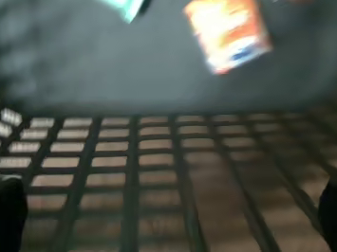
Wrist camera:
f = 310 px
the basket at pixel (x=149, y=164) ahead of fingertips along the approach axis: 4 in
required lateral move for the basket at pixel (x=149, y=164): Left
